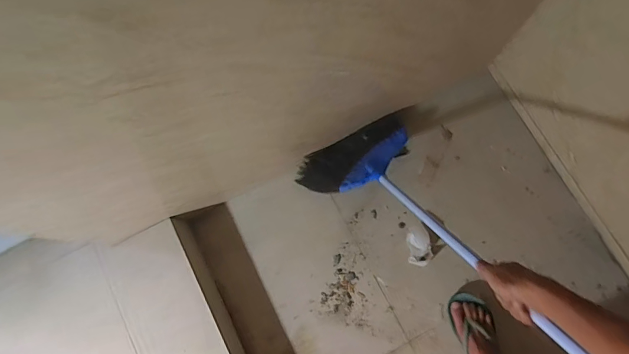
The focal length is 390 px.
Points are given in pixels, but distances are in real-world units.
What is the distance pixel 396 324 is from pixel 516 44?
0.779 meters

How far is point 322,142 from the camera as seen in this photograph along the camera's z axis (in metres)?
1.021

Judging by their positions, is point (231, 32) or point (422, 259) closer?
point (231, 32)

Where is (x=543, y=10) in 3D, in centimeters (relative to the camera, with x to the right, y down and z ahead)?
(51.2, -37.2, 87.1)

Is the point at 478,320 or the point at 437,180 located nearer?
the point at 478,320

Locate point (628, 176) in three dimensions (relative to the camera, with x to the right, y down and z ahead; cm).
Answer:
(71.2, -0.2, 88.4)

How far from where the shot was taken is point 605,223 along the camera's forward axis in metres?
1.006

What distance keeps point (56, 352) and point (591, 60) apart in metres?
1.384

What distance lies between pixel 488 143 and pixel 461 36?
1.057 ft

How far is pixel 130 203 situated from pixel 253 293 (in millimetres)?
419

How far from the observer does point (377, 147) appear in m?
1.057

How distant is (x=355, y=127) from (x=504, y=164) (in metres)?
0.435

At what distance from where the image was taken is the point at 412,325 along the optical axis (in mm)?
1009

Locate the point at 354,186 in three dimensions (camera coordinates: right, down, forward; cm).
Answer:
(10.2, 2.3, 98.4)

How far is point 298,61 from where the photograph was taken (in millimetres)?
608

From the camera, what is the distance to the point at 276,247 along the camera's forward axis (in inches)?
42.00

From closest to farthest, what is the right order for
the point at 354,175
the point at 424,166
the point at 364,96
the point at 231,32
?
the point at 231,32, the point at 364,96, the point at 354,175, the point at 424,166

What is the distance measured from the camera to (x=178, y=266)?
3.151ft

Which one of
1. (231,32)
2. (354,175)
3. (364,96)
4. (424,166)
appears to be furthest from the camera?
(424,166)

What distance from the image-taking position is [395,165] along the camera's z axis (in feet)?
3.644

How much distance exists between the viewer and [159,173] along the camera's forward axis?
0.919m

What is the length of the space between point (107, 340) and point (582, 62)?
49.22 inches
